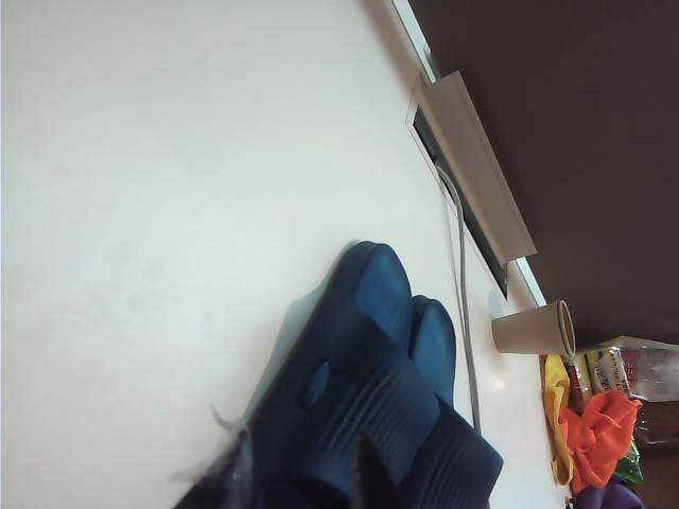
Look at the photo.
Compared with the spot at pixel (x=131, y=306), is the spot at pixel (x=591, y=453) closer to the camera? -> No.
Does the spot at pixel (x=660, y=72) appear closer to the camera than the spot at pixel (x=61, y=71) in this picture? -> No.
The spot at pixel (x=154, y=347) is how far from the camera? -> Approx. 24.1 cm.
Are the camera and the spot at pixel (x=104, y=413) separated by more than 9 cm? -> Yes.
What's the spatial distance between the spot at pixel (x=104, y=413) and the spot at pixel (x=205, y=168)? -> Approx. 14.9 cm.
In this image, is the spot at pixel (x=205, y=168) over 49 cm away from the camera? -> No.
